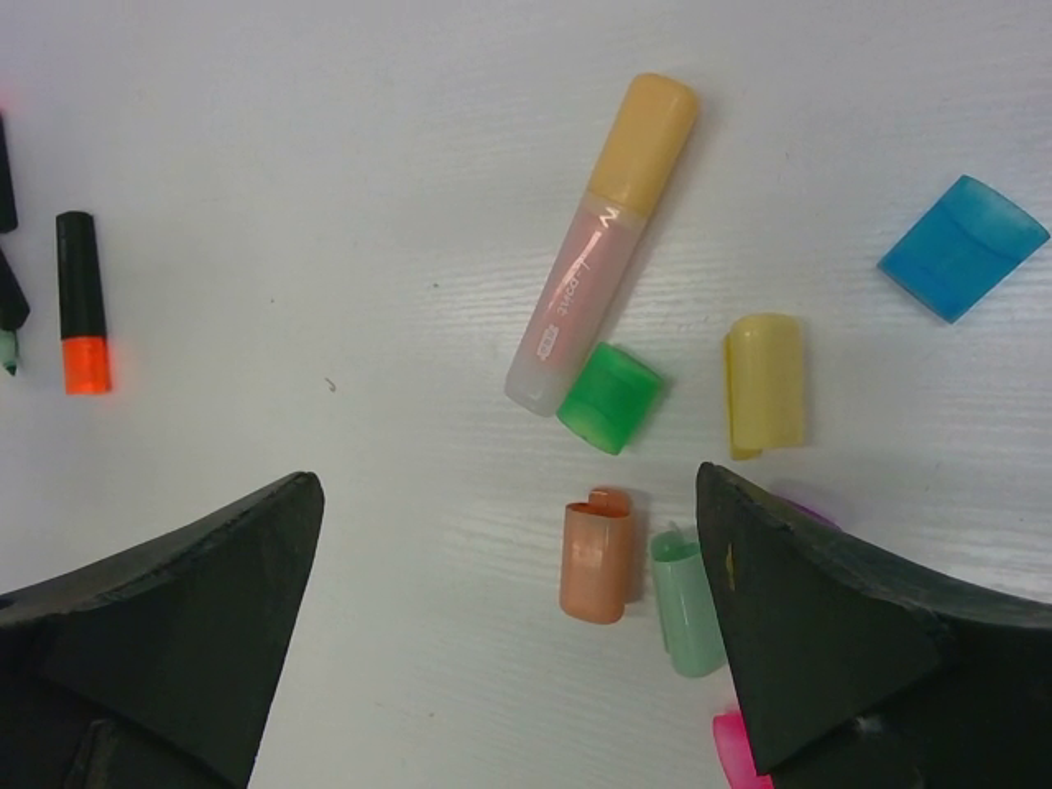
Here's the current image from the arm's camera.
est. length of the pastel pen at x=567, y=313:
12 centimetres
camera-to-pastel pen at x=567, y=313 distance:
22 centimetres
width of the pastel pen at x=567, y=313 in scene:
2 centimetres
